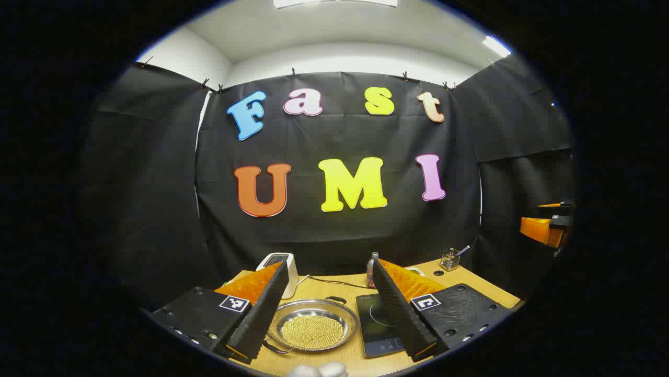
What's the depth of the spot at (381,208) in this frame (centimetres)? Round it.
Approximately 81 centimetres.
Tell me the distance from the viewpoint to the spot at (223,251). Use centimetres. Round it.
Approximately 73 centimetres.
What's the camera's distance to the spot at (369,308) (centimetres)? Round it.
Approximately 39 centimetres.
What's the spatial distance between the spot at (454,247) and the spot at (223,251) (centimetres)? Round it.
Approximately 133 centimetres.
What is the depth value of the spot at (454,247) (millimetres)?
Approximately 738 millimetres.
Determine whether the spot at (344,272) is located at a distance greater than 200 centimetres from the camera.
Nope.
